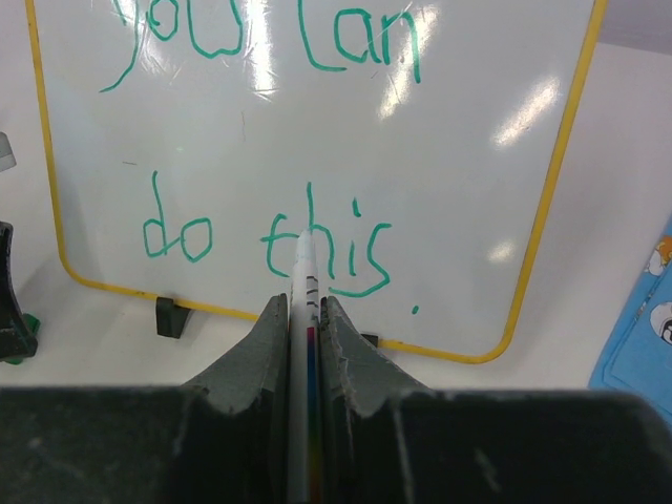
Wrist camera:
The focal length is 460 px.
[request] The point at 55,128 closer than the point at 505,27?
(A) Yes (B) No
[reply] B
[request] Straight-line distance, the point at 141,314 to the point at 637,481?
(A) 208 mm (B) 389 mm
[reply] B
[request] How far is the point at 245,147 from where the picture was taken?
(A) 80 mm (B) 153 mm (C) 293 mm
[reply] C
[request] Please tell me the depth of the point at 625,191 as seen from the camera.
(A) 426 mm (B) 634 mm
[reply] A
